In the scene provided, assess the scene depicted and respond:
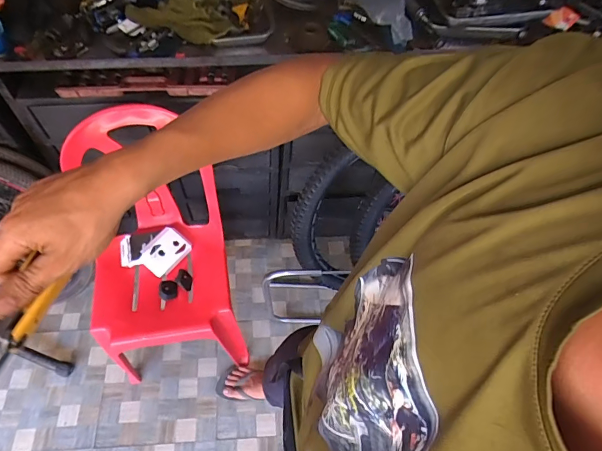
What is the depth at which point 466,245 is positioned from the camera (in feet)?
0.788

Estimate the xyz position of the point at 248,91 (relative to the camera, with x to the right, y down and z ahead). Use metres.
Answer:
(-0.047, -0.119, 0.345)

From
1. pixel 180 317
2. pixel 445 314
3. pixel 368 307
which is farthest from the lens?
pixel 180 317

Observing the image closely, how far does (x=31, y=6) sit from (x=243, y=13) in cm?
57.5

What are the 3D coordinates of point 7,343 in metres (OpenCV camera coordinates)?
(-0.230, 0.092, 0.291)

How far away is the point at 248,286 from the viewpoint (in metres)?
1.591

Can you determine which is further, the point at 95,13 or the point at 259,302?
the point at 259,302

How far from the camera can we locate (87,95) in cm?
100.5

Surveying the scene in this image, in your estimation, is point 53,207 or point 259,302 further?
point 259,302

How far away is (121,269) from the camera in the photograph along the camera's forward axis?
3.680 feet

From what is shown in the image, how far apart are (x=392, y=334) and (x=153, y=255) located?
0.987 m

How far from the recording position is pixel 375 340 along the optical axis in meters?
0.306

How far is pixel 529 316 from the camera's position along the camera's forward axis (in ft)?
0.640

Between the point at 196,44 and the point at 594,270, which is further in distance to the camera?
the point at 196,44

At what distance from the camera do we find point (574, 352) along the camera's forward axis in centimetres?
17.8

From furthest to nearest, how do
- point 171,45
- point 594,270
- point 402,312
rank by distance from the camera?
point 171,45 > point 402,312 > point 594,270

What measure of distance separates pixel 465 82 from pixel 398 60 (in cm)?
9.1

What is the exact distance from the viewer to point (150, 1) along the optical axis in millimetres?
1041

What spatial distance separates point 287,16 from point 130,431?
1.372 meters

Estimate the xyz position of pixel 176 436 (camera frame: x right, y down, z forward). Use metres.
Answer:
(-0.413, 0.699, 1.274)

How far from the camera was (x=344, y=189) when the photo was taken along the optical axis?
1.529 m

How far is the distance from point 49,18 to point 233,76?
0.510 metres

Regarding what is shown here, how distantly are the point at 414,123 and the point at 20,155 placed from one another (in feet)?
4.180
